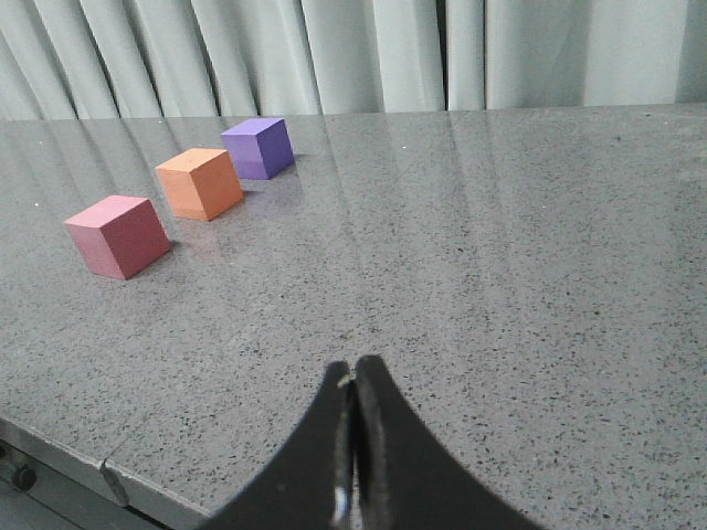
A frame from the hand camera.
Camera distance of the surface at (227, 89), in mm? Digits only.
933

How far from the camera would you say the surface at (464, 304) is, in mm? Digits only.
374

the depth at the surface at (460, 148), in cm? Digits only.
62.1

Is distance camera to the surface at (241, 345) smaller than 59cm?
Yep.

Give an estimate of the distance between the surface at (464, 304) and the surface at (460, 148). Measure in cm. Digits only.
29.5

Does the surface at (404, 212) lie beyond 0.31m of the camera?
Yep.

